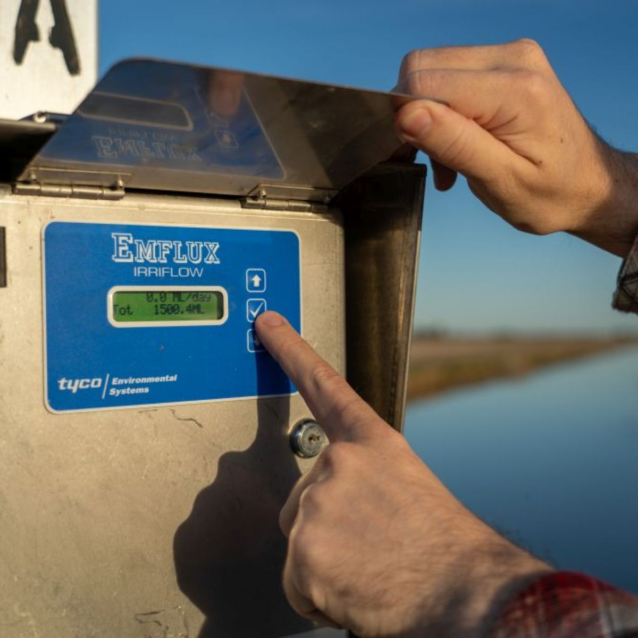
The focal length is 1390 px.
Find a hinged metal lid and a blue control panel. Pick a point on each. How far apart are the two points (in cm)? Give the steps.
Hinged metal lid: at (218, 134), depth: about 82.8 cm
Blue control panel: at (163, 312), depth: about 87.2 cm
Difference across the image: about 11.2 cm
Depth difference = 87.2 - 82.8 = 4.4 cm
Straight-line distance = sqrt(difference across the image^2 + depth difference^2) = sqrt(11.2^2 + 4.4^2) = 12.0 cm
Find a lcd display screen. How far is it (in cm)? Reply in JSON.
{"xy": [167, 306], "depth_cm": 87.3}
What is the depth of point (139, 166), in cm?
83.7
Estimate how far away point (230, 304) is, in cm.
90.2
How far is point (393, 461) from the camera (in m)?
0.764
